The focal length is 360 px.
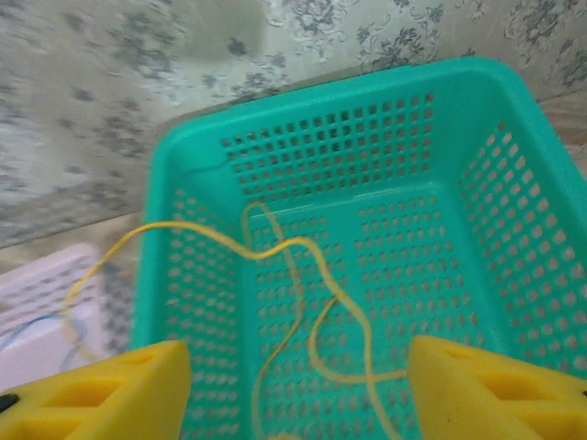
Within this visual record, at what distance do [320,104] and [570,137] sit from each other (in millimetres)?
245

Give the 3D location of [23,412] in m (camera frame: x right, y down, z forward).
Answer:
(-0.046, 0.033, 0.060)

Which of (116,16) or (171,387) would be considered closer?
(171,387)

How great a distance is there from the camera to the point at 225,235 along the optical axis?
0.305 meters

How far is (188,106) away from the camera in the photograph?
28.0 cm

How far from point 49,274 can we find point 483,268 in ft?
1.093

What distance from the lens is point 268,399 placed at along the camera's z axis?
0.266m

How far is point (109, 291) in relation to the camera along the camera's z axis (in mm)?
262

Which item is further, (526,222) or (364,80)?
(364,80)

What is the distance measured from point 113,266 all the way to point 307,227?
16.4 cm

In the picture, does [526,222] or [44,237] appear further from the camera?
[44,237]

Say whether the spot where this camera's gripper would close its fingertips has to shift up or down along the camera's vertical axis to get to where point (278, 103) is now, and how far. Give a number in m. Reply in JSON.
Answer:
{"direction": "up", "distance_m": 0.123}

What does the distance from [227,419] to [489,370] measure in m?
0.217

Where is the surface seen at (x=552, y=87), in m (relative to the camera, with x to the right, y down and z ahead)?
(0.243, -0.126, 0.334)

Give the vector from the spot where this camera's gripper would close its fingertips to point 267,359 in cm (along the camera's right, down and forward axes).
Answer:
(-2.2, 7.3, 18.5)

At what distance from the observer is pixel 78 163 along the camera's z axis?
308mm

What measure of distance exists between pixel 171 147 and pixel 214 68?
0.065 meters

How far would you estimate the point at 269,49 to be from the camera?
25.0 cm

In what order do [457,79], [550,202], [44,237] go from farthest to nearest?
[44,237] → [457,79] → [550,202]

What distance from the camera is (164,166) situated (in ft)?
0.849

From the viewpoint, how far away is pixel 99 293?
0.251 m

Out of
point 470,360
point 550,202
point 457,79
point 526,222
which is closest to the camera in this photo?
point 470,360

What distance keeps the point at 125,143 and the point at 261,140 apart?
4.64 inches

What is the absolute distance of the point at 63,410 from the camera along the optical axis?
0.198 ft

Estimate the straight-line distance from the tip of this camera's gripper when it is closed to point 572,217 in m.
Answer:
0.179

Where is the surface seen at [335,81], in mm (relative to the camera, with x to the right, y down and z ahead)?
(32, -111, 283)

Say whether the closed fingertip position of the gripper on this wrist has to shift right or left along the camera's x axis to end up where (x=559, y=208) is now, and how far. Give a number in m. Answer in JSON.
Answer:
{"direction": "right", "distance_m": 0.146}
